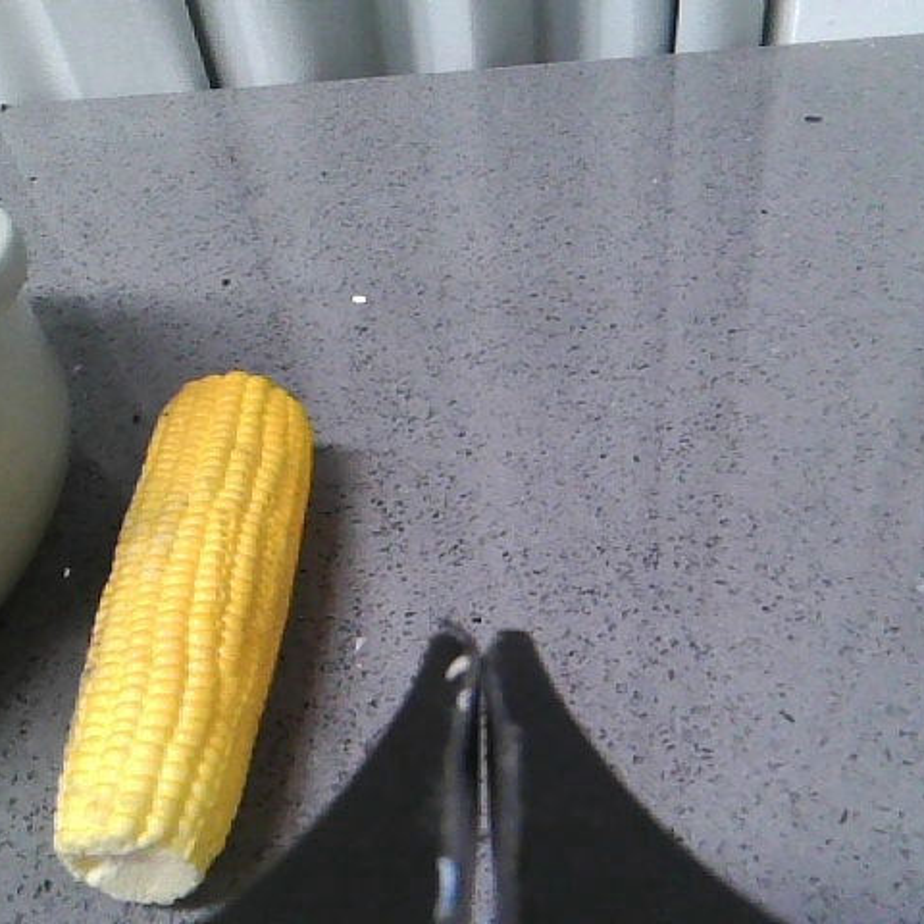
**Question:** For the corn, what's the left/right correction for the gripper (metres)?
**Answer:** left: 0.071 m

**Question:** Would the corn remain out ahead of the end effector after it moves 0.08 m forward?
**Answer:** yes

